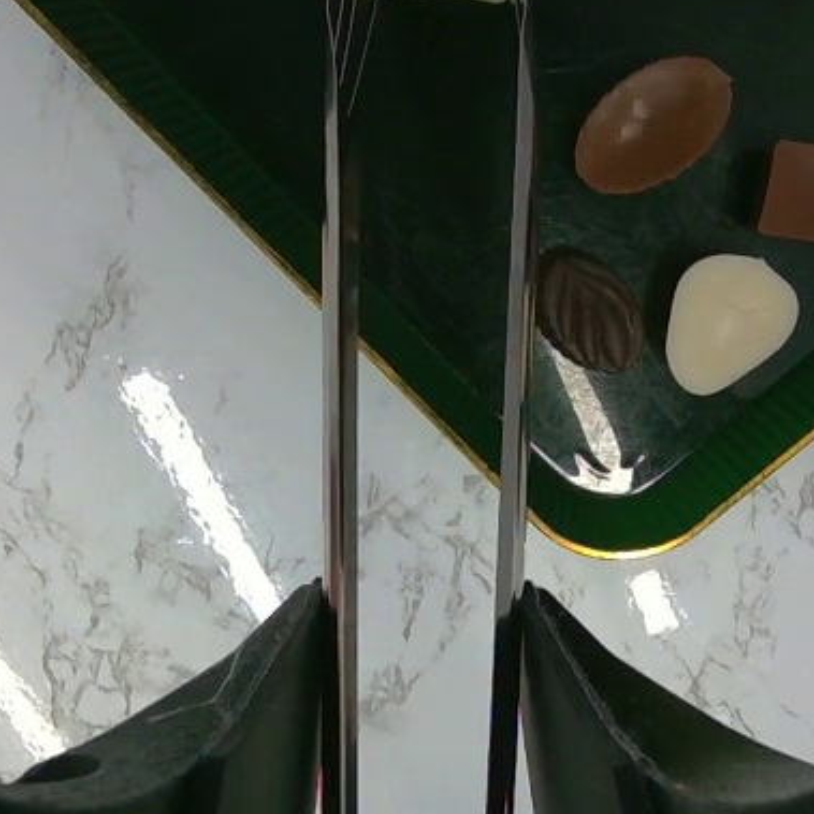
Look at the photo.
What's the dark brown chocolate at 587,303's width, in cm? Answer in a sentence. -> The span of the dark brown chocolate at 587,303 from edge to edge is 2.5 centimeters.
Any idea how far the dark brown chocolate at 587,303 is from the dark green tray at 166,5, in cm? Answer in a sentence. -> Measured point to point, the dark brown chocolate at 587,303 and the dark green tray at 166,5 are 12.5 centimeters apart.
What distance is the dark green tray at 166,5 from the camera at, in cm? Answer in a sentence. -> The camera sees the dark green tray at 166,5 at a depth of 20.0 centimeters.
